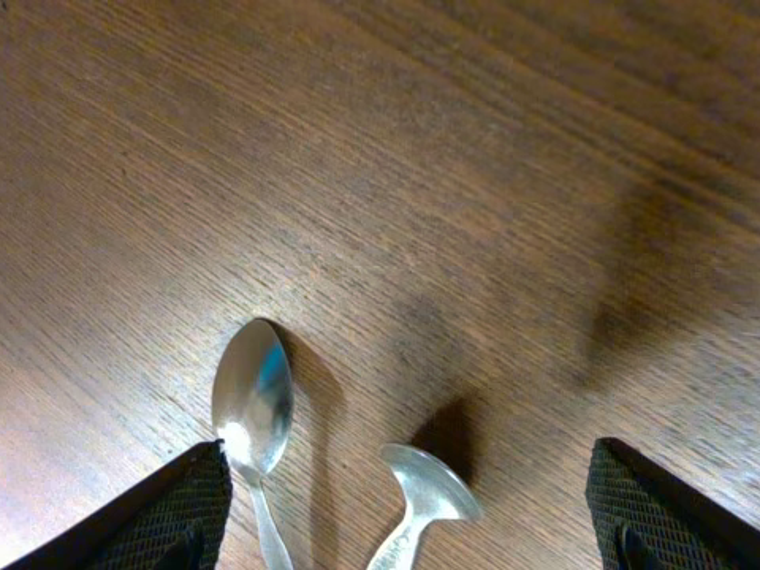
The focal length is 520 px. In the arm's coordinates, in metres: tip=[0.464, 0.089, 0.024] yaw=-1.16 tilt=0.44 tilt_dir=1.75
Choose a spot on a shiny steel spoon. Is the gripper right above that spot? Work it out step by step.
Shiny steel spoon: pixel (250, 396)
Going straight down, the gripper lands at: (462, 392)
Error right in the image ≈ -0.056 m
Error up in the image ≈ -0.011 m
Image right, in the arm's axes = (cos(yaw), sin(yaw)) = (cos(-1.16), sin(-1.16)) = (0.399, -0.917)
Image up, in the arm's axes = (-sin(yaw), cos(yaw)) = (0.917, 0.399)
Move = error right * image right + error up * image up = -0.056 * (0.399, -0.917) + (-0.011) * (0.917, 0.399) = (-0.032, 0.047) m
Goal = tip + move = (0.464, 0.089) + (-0.032, 0.047) = (0.432, 0.136) m
Length of the move = sqrt((-0.032)^2 + 0.047^2) = 0.057 m
Lined up (within 0.02 m)? 0.057 >= 0.02, so no
